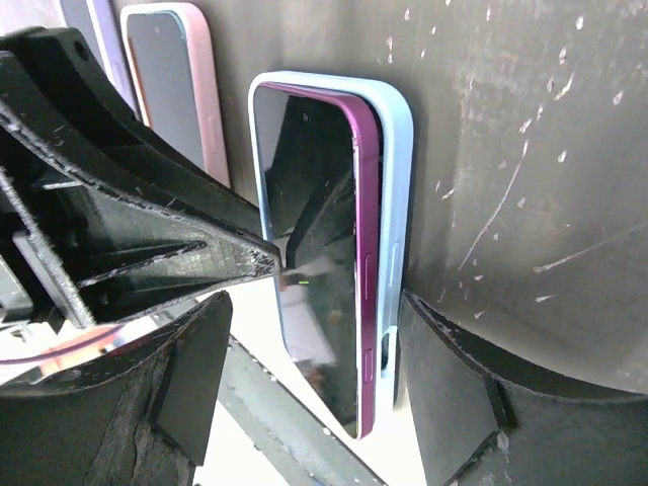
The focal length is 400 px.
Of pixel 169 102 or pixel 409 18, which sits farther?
pixel 169 102

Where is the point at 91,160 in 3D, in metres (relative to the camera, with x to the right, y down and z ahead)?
(-0.076, -0.028, 0.128)

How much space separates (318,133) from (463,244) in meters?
0.06

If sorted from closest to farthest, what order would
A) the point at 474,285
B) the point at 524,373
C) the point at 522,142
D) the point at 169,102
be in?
the point at 524,373
the point at 522,142
the point at 474,285
the point at 169,102

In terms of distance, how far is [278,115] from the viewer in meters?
0.14

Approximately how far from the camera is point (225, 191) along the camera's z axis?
0.587ft

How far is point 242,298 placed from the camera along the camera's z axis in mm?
266

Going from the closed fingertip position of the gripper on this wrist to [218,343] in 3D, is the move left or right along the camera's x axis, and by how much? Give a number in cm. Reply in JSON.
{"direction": "left", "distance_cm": 3.1}

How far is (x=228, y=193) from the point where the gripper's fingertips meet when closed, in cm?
6.7

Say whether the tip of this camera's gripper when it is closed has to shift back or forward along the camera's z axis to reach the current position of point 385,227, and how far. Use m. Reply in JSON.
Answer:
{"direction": "back", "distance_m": 0.025}

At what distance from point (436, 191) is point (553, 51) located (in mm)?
47

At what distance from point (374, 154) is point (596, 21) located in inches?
2.22

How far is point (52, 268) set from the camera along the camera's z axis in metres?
0.14

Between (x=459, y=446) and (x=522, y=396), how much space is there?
0.03 m

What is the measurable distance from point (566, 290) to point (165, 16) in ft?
0.63

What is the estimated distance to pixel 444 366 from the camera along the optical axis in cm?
9.2

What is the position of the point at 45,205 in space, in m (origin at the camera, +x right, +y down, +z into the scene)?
(-0.092, -0.014, 0.130)

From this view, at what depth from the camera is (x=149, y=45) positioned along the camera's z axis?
20.0cm

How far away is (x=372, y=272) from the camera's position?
0.13 meters

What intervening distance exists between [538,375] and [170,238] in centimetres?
13.0

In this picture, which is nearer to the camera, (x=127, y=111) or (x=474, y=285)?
(x=474, y=285)

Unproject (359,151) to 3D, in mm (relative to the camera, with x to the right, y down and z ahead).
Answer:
(10, -26, 111)

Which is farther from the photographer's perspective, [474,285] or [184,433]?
[474,285]

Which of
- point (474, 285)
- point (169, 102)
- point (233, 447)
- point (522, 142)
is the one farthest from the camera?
point (233, 447)

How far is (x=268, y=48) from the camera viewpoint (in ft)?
0.51

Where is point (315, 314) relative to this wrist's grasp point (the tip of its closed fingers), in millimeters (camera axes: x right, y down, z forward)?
(0, 9, 21)

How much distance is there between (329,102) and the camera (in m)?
0.11
